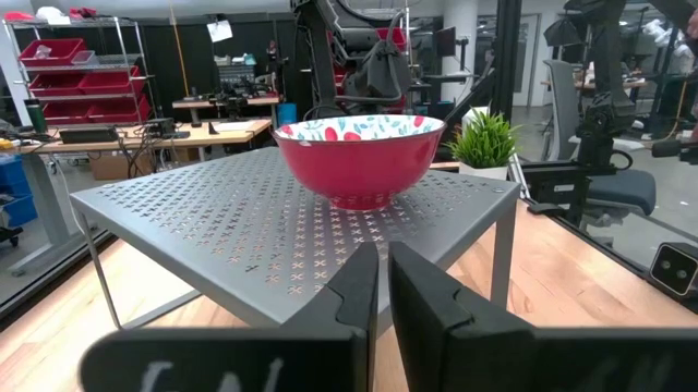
1. How far forward of the tool tip is the red-patterned bowl at column 360, row 157, along the tool axis?
(a) 4 in
(b) 7 in
(a) 4 in
2. camera view, up or down, to get the fingers pointed at the red-patterned bowl at column 360, row 157
(a) up
(b) down
(a) up
